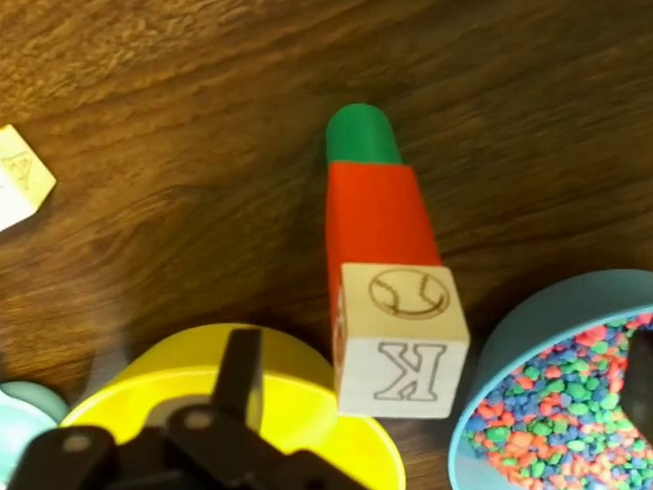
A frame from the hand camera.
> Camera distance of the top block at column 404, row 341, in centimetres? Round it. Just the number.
16
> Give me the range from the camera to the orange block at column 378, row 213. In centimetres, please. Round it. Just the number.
21
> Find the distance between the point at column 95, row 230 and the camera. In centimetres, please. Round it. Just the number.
32
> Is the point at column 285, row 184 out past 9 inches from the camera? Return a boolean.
True
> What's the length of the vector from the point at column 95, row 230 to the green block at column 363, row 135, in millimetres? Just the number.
140
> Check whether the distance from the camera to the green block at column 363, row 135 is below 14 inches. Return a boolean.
True
